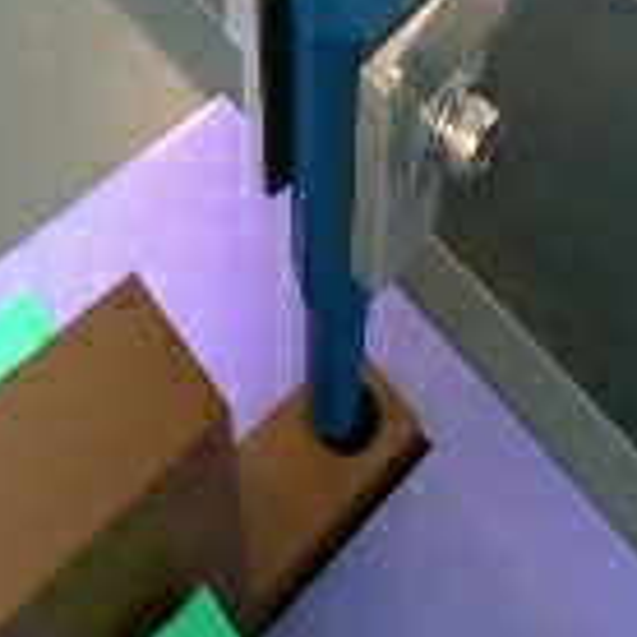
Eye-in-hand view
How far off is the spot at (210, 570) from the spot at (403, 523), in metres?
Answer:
0.069
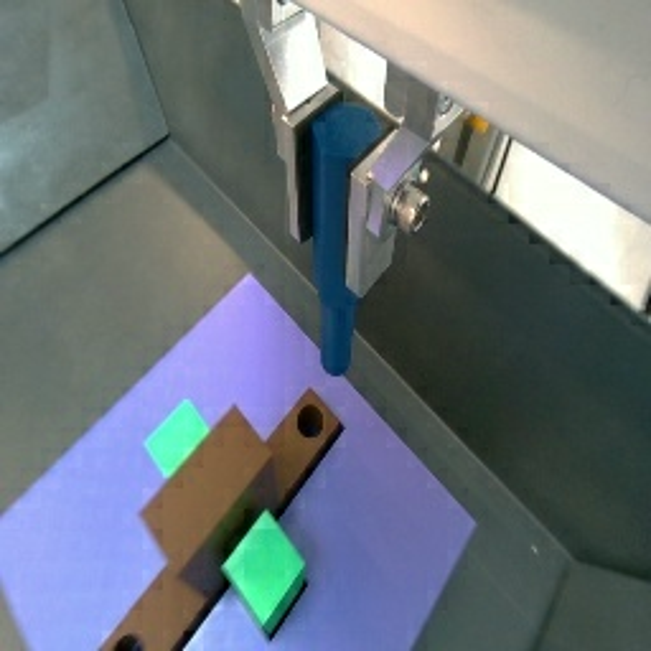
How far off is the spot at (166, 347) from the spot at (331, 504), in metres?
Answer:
0.202
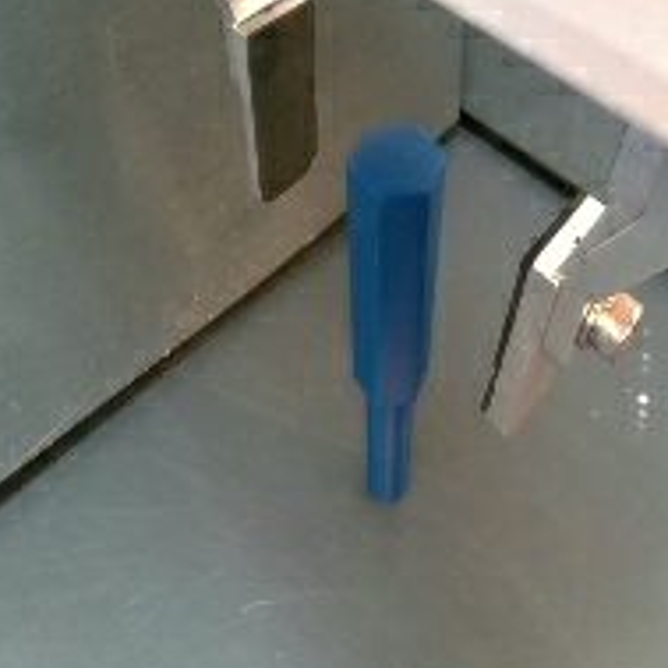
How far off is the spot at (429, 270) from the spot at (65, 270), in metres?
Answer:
0.143
